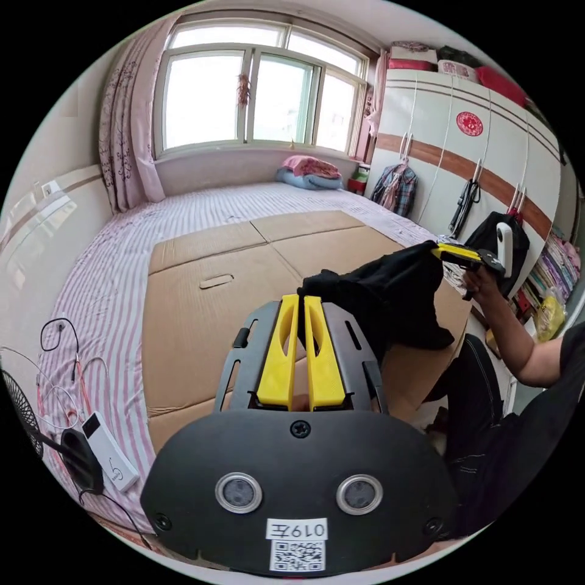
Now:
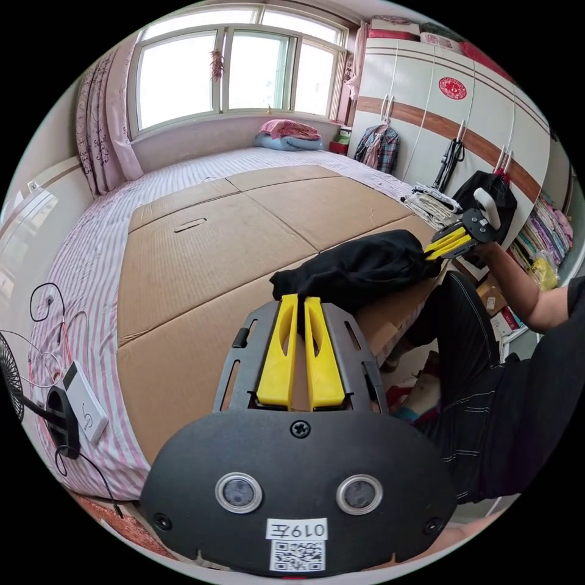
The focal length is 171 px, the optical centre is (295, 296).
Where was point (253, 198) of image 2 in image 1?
[280, 253]
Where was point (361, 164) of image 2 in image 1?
[379, 207]
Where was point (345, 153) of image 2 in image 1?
[363, 192]
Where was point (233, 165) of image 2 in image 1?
[256, 204]
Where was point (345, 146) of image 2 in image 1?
[363, 184]
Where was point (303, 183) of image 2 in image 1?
[328, 236]
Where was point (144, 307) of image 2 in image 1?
[173, 379]
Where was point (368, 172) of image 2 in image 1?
[388, 218]
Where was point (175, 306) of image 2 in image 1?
[208, 386]
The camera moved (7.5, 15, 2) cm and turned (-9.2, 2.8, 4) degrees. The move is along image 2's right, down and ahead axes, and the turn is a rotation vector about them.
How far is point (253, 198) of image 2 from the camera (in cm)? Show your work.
Match in image 1: (280, 253)
Lens distortion: too large to triangulate
Depth ~ 72.6 cm
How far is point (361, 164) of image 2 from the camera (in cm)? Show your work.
Match in image 1: (379, 207)
Lens distortion: too large to triangulate
Depth ~ 158.4 cm
